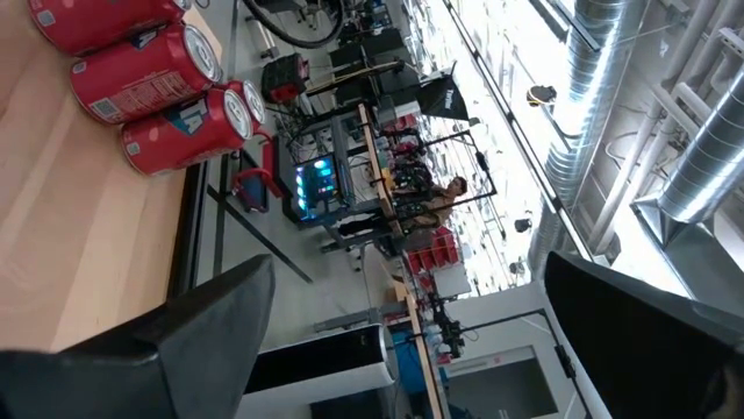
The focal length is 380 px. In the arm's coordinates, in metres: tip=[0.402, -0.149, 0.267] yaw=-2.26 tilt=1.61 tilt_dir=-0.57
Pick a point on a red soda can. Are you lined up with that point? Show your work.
Red soda can: pixel (81, 25)
Spot straight below the gripper: left of the image
Offset right in the image ~ -0.204 m (measured parallel to the ground, though from here the point appears right of the landing spot)
Offset up in the image ~ 0.261 m
Image right, in the arm's axes = (cos(yaw), sin(yaw)) = (cos(-2.26), sin(-2.26)) = (-0.636, -0.772)
Image up, in the arm's axes = (-sin(yaw), cos(yaw)) = (0.772, -0.636)
Move = offset right * image right + offset up * image up = -0.204 * (-0.636, -0.772) + 0.261 * (0.772, -0.636) = (0.331, -0.009) m
Target = tip + move = (0.402, -0.149) + (0.331, -0.009) = (0.733, -0.158) m
Length of the move = sqrt(0.331**2 + (-0.009)**2) = 0.331 m
Lined up (within 0.02 m)? 0.331 >= 0.02, so no
